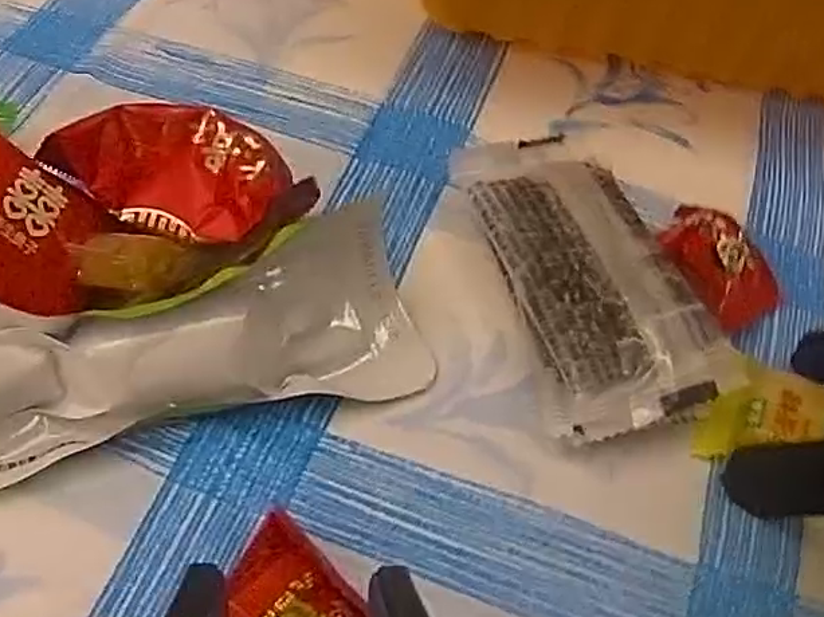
[request] The small red snack at column 191, row 175 — how long is it?
[reply] I'd guess 50 mm.
[request] Any idea how wide the small red snack at column 191, row 175 is?
[reply] About 32 mm.
